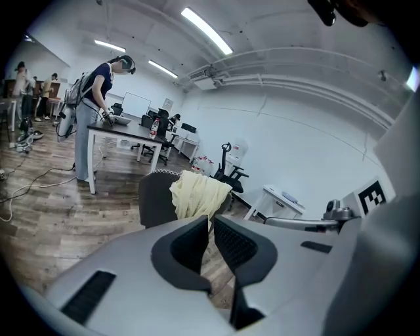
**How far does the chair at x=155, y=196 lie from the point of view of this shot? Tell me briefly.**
It's about 0.32 meters away.

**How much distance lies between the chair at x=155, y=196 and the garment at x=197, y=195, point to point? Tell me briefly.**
Estimated: 0.17 meters.

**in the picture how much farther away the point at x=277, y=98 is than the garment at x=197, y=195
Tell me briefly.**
Roughly 1.51 meters farther from the camera.

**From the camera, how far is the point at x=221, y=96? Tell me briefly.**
The camera is 2.89 meters from the point at x=221, y=96.

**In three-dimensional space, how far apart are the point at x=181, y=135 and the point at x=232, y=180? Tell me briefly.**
I'd say 1.96 meters.

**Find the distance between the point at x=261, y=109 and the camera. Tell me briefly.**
It's 2.02 meters away.

